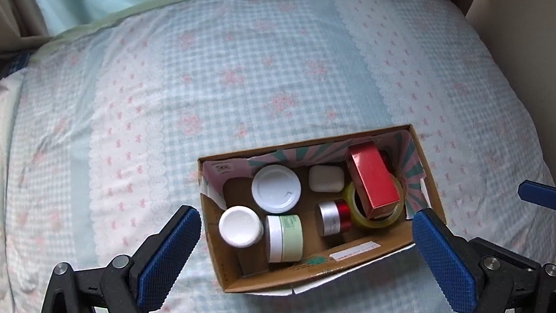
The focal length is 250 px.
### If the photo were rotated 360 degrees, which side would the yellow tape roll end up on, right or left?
Right.

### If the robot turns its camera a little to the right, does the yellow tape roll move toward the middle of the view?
Yes.

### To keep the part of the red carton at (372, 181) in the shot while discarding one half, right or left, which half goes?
Left.

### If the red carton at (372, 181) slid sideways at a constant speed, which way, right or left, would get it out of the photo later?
Left.

